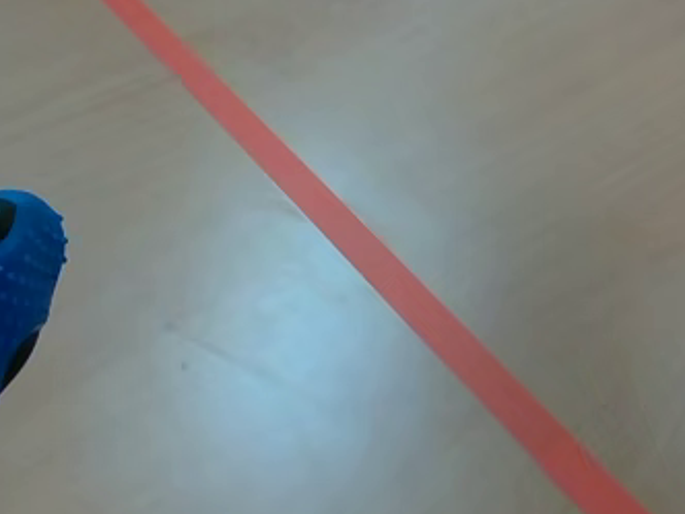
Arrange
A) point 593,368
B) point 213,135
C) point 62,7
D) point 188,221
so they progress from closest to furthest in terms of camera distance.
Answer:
point 593,368, point 188,221, point 213,135, point 62,7

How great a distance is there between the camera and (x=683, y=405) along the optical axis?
0.345 metres

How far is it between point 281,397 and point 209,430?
0.032 metres

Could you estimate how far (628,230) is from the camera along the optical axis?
1.293 ft

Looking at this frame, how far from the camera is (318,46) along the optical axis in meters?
0.455

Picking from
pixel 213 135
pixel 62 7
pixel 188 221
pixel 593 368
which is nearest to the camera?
pixel 593 368

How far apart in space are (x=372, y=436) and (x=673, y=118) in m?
0.249

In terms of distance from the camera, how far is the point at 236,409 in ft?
1.090

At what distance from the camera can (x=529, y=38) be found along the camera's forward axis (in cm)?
47.0

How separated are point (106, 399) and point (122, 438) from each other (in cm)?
1.9

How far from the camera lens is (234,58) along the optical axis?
446 mm

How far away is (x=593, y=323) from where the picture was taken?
0.364 metres

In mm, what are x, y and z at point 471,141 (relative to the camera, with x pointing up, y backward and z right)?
(60, -421, 67)

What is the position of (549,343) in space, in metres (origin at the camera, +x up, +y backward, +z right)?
(-0.037, -0.357, 0.089)

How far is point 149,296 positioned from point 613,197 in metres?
0.230

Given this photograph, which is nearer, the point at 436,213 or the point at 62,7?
the point at 436,213

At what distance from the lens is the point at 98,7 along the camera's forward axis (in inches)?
18.31

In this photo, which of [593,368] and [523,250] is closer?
[593,368]

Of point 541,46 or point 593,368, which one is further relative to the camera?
point 541,46

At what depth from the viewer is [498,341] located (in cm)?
35.6

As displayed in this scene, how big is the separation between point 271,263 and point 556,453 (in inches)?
5.71

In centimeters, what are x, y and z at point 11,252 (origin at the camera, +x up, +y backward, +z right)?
(0.1, -9.9, -4.1)
